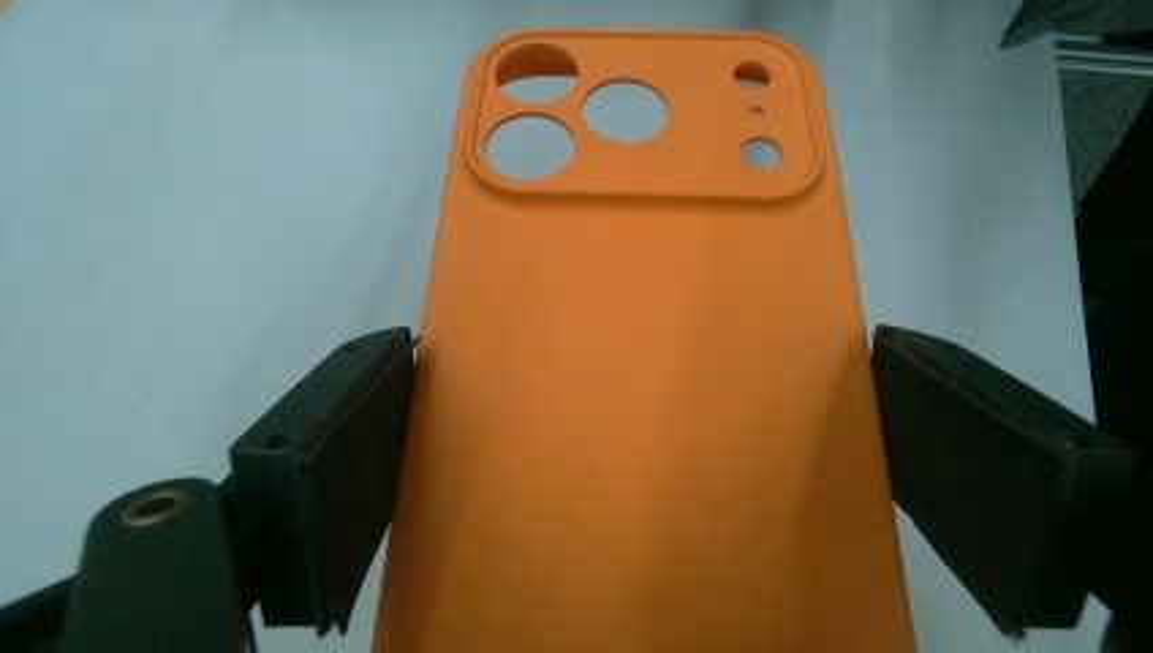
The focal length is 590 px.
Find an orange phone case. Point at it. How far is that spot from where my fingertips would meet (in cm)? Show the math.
Where the fingertips would meet: pixel (627, 365), depth: about 11.4 cm
Orange phone case: pixel (645, 504), depth: about 7.9 cm
Forward = object depth - fingertip depth = 7.9 - 11.4 = -3.5 cm
Right of the fingertips: about 0.0 cm
Down from the fingertips: about 1.6 cm
Total distance = sqrt(forward^2 + right^2 + down^2) = sqrt((-3.5)^2 + 0.0^2 + 1.6^2) = 3.8 cm
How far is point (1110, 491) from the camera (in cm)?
5.5
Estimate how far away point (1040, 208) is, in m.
0.197
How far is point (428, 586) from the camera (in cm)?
7.5
